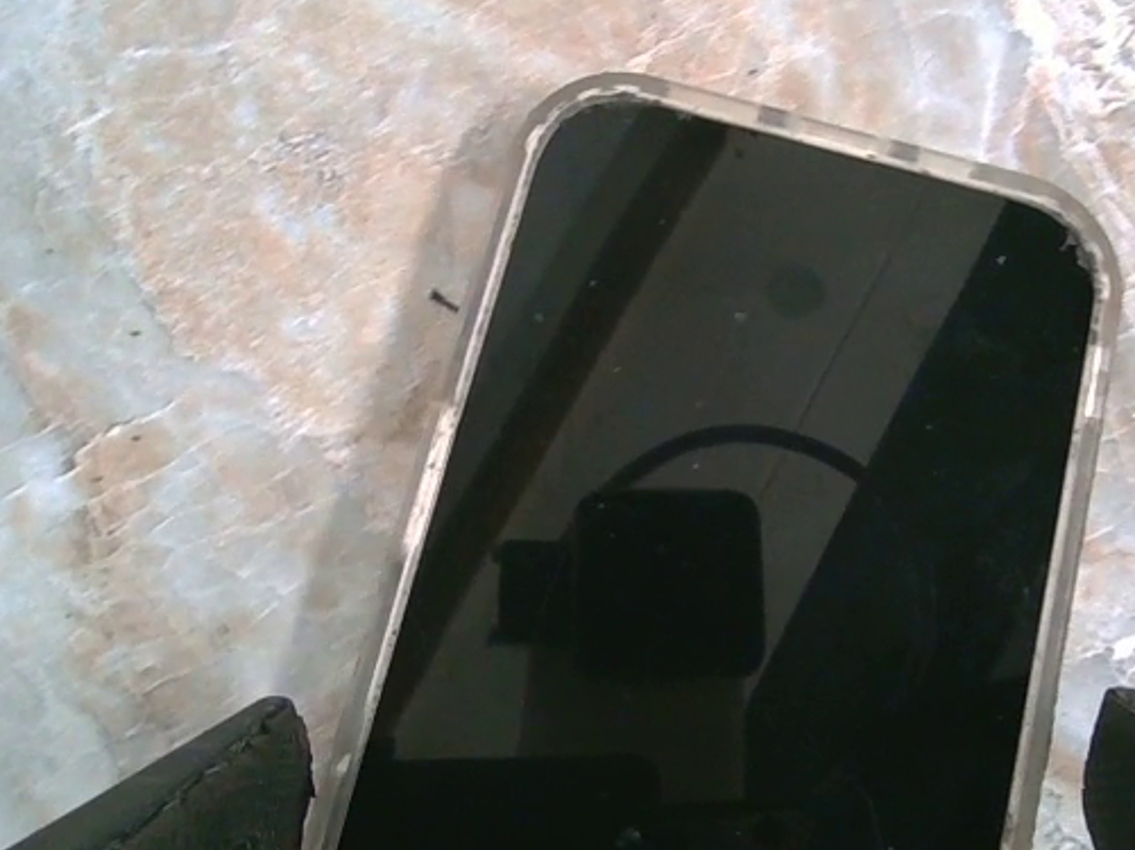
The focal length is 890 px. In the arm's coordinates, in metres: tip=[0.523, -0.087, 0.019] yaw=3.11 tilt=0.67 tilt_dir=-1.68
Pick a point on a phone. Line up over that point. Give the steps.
Phone: pixel (714, 674)
Going straight down, the gripper lands at: (698, 739)
Error right in the picture: about 0.002 m
Error up in the picture: about 0.007 m
Picture right, in the arm's axes = (cos(yaw), sin(yaw)) = (cos(3.11), sin(3.11)) = (-1.000, 0.032)
Picture up, in the arm's axes = (-sin(yaw), cos(yaw)) = (-0.032, -1.000)
Move = error right * picture right + error up * picture up = 0.002 * (-1.000, 0.032) + 0.007 * (-0.032, -1.000) = (-0.002, -0.007) m
Goal = tip + move = (0.523, -0.087) + (-0.002, -0.007) = (0.521, -0.094) m
Length of the move = sqrt((-0.002)^2 + (-0.007)^2) = 0.007 m
Already lined up (within 0.02 m)? 0.007 < 0.02, so yes
